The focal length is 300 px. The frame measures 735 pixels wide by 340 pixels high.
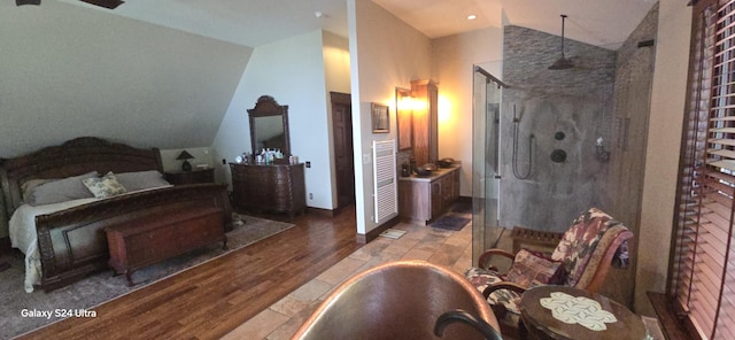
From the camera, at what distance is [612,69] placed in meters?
3.29

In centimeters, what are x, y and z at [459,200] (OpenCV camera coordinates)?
(174, 57, 574)

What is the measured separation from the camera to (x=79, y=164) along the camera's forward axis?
464 centimetres

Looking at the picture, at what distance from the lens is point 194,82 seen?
5.21 meters

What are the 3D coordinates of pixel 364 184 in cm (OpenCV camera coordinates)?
(-4, 18, 390)

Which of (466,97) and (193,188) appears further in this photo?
(466,97)

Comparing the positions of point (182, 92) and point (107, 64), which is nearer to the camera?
point (107, 64)

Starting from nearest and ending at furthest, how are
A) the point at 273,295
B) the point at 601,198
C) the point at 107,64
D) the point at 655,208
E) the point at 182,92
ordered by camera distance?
the point at 655,208
the point at 273,295
the point at 601,198
the point at 107,64
the point at 182,92

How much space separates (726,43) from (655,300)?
1361 millimetres

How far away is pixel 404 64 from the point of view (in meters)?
4.77

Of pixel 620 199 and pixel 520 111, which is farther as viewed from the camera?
pixel 520 111

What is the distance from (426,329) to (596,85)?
11.7 feet

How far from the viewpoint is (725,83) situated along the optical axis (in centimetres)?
129

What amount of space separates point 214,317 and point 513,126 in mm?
3923

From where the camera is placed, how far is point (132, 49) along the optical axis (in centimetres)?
415

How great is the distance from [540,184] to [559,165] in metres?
0.32

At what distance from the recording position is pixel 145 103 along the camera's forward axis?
196 inches

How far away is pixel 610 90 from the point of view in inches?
132

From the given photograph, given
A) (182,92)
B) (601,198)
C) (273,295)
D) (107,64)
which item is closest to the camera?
(273,295)

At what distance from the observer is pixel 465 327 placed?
1173 millimetres

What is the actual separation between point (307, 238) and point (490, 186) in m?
2.47

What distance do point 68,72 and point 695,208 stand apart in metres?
6.10

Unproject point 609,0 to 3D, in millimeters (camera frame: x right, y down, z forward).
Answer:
(1891, -1325, 2385)
